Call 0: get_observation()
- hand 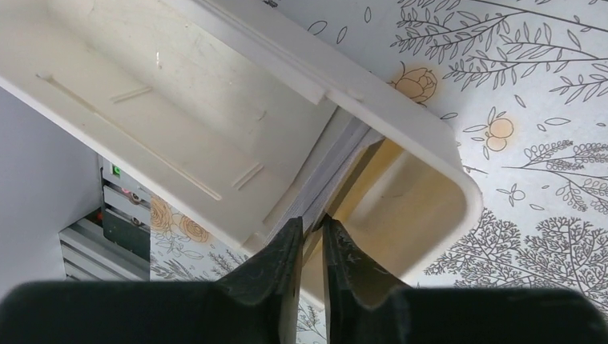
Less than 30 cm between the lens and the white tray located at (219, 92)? Yes
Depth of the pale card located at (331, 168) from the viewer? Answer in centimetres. 13.7 cm
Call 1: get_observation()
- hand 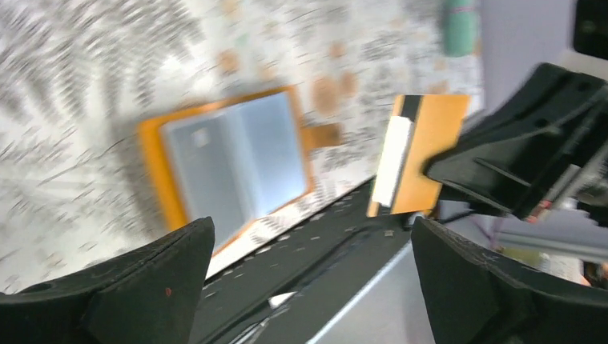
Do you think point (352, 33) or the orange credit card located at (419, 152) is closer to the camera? The orange credit card located at (419, 152)
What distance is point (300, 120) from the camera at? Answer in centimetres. 33.3 cm
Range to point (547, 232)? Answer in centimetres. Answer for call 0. 16.8 cm
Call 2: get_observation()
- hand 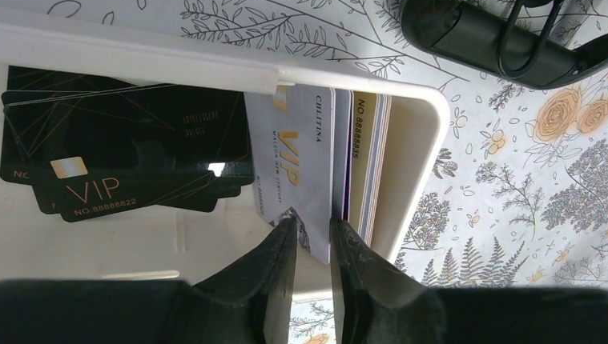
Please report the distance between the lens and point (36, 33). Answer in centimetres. 7.9 cm
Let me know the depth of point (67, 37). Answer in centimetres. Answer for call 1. 20.2 cm
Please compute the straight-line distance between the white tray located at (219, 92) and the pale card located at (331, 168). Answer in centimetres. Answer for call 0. 9.9 cm
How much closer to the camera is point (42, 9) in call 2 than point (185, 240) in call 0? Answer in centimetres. 16.2 cm
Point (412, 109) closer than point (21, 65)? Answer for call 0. Yes
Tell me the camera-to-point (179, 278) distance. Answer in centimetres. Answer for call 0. 31.6 cm
